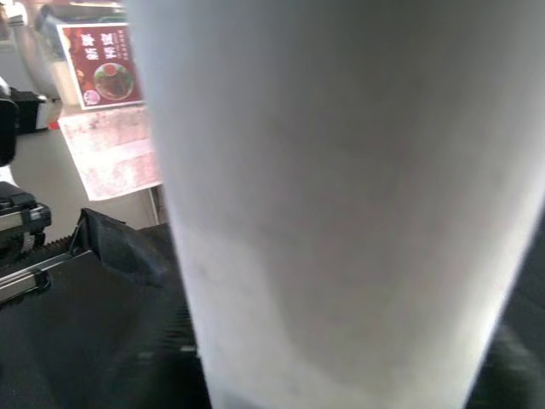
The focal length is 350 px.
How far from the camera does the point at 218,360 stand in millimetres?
68

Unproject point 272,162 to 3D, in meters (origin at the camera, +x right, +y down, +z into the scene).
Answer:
(0.000, -0.005, 0.047)

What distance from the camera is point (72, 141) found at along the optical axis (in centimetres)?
56.1

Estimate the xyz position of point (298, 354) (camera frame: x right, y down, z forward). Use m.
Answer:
(0.005, 0.027, 0.061)

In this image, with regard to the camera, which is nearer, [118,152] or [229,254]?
[229,254]

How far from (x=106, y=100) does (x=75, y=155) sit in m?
0.103

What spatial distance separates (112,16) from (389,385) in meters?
0.623

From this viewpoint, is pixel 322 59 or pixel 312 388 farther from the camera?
pixel 312 388

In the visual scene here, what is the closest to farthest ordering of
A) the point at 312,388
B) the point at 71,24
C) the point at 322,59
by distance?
the point at 322,59 → the point at 312,388 → the point at 71,24

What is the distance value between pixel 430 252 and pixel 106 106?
2.036 feet

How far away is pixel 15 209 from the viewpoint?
0.562 ft

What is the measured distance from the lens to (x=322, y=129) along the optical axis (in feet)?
0.142

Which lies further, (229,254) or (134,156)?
(134,156)

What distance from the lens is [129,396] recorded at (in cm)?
6.1

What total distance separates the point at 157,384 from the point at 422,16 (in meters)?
0.070

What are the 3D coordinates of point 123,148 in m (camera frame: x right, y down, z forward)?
(-0.261, -0.090, 0.601)

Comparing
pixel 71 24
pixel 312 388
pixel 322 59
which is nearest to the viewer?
pixel 322 59

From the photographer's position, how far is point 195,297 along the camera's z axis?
6.6cm

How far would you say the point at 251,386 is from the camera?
0.222 feet

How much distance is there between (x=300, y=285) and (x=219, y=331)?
0.070 ft

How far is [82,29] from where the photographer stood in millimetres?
516

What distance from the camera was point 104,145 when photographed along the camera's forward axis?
23.05 inches

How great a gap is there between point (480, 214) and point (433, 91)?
0.75 inches
